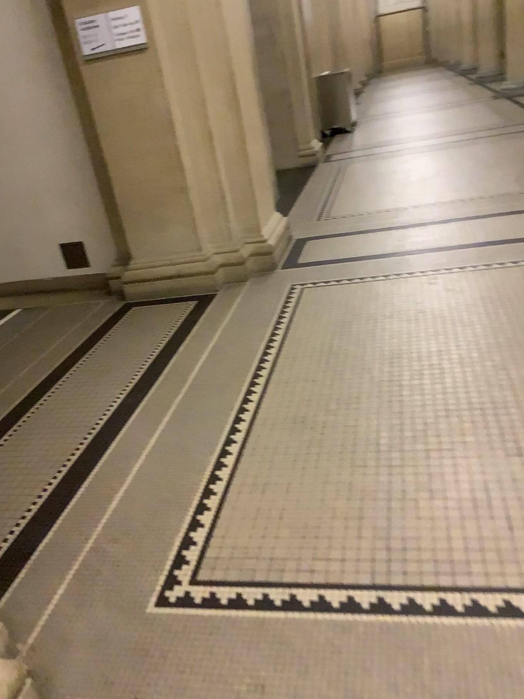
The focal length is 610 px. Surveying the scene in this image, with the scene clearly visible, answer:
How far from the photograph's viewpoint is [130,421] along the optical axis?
111 inches

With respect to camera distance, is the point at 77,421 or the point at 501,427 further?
the point at 77,421

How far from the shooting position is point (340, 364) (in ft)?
9.69

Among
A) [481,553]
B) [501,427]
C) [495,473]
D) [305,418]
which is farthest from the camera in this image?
[305,418]

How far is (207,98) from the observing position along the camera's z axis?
404cm

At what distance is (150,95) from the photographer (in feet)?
12.7

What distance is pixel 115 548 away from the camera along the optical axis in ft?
6.70

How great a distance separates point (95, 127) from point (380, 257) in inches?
85.0

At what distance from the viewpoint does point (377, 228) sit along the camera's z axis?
4876 mm

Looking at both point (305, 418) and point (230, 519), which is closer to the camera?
point (230, 519)

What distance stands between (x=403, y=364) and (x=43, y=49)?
3.28 m

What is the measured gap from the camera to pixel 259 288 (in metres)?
4.17

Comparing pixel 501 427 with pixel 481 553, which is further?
pixel 501 427

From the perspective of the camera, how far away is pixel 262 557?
189 centimetres

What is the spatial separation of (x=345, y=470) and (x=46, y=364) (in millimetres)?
2167

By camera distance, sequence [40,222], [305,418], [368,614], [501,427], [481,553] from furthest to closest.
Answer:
[40,222], [305,418], [501,427], [481,553], [368,614]

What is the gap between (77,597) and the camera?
1870 mm

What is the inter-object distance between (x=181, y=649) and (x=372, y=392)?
138 centimetres

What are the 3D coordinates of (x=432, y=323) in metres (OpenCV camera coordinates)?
(0.89, -0.14, 3.19)

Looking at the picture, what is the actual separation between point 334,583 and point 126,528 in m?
0.77

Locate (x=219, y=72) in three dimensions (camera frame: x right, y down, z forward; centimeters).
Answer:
(-29, -184, 404)

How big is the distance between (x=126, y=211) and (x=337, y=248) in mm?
1571

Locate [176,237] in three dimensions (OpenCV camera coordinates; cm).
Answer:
(-61, -80, 430)
